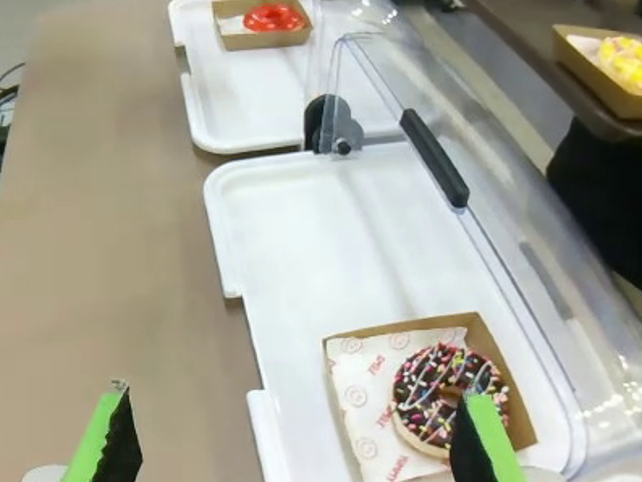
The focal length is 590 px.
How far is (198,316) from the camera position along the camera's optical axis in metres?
0.52

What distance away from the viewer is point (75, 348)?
48.3 cm

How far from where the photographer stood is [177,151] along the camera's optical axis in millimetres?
678

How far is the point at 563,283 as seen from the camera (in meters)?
0.34

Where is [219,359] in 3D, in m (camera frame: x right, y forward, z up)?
(-0.086, 0.486, -0.101)

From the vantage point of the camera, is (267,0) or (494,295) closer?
(494,295)

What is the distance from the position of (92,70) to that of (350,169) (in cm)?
44.3

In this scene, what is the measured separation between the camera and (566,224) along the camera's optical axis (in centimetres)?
39.7

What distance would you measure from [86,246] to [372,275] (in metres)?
0.29

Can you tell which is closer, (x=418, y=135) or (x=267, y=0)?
(x=418, y=135)

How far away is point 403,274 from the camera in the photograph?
1.835 feet

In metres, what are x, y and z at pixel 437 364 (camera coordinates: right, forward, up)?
(0.092, 0.448, -0.096)

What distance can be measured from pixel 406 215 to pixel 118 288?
0.30m

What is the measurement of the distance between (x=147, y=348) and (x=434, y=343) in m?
0.25

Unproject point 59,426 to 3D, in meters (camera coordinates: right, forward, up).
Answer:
(-0.213, 0.430, -0.152)

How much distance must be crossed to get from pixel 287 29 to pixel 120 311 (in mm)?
520

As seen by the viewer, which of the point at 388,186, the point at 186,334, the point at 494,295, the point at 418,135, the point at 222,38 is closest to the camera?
the point at 418,135

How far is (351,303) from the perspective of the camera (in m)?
0.53

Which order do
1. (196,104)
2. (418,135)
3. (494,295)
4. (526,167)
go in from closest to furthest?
(418,135)
(526,167)
(494,295)
(196,104)

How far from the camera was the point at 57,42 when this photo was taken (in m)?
0.88

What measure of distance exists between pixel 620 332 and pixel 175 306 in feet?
1.23

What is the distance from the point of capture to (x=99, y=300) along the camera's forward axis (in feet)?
1.71

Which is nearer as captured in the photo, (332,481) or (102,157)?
(332,481)
